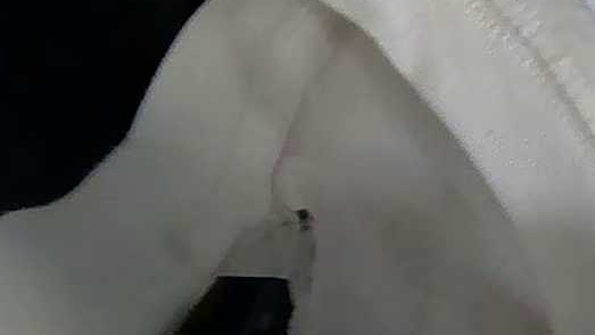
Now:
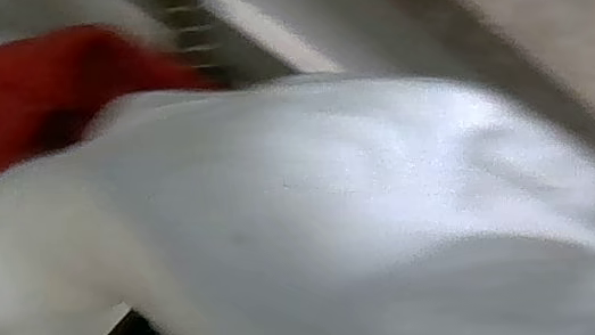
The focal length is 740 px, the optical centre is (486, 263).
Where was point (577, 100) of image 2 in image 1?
out of view
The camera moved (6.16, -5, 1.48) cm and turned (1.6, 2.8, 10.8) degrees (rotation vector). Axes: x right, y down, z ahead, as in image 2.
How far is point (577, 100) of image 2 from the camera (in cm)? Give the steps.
Same point in image 1: out of view, so can't triangulate
Estimated depth: about 32.5 cm
